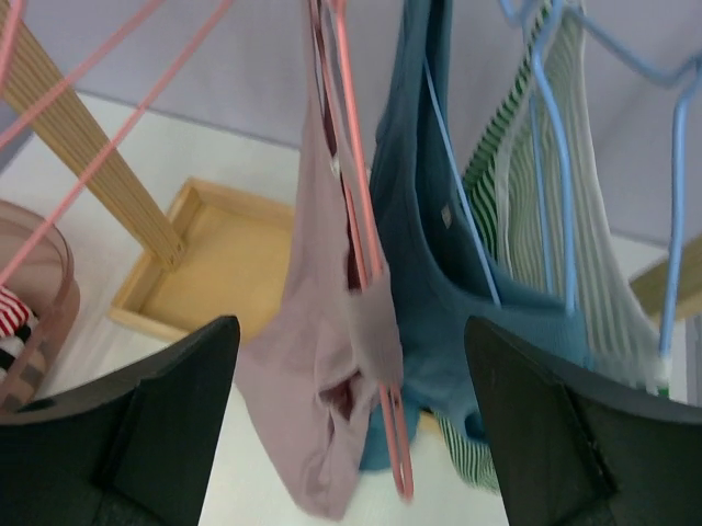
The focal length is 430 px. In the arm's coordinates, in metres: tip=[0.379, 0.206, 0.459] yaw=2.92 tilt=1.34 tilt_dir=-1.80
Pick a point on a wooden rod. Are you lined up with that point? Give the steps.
Wooden rod: at (67, 126)
Going straight down, the gripper lands at: (349, 437)
Offset right in the image ≈ -0.248 m
Offset up in the image ≈ 0.233 m
Image right, in the arm's axes = (cos(yaw), sin(yaw)) = (cos(2.92), sin(2.92)) = (-0.976, 0.220)
Image up, in the arm's axes = (-sin(yaw), cos(yaw)) = (-0.220, -0.976)
Move = offset right × image right + offset up × image up = -0.248 × (-0.976, 0.220) + 0.233 × (-0.220, -0.976) = (0.191, -0.282) m
New position = tip + move = (0.379, 0.206) + (0.191, -0.282) = (0.570, -0.076) m
Distance to move = √(0.191² + (-0.282)²) = 0.341 m
Lined up (within 0.02 m)? 0.341 ≥ 0.02, so no
